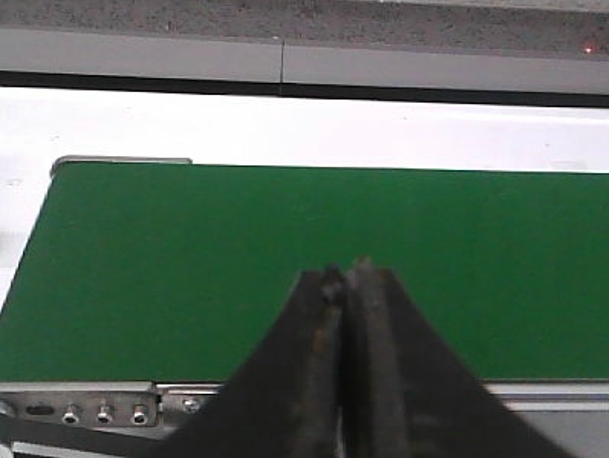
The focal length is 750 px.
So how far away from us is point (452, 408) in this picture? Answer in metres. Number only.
0.079

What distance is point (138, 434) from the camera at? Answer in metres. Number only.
0.343

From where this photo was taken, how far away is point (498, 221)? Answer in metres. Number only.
0.422

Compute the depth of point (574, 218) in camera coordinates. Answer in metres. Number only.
0.424

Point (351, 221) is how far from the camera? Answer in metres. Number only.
0.417

